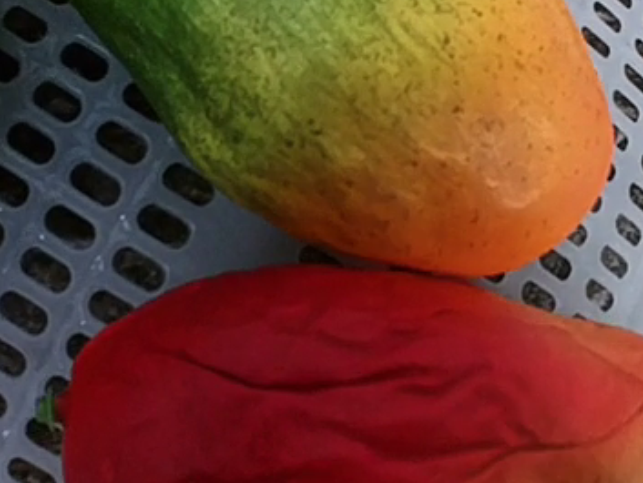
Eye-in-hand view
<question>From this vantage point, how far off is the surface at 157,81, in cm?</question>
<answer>approximately 8.6 centimeters</answer>
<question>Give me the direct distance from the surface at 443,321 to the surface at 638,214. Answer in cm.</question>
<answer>approximately 8.9 centimeters</answer>
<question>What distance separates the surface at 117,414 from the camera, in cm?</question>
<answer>approximately 8.2 centimeters</answer>
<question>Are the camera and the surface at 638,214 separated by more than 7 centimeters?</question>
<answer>yes</answer>
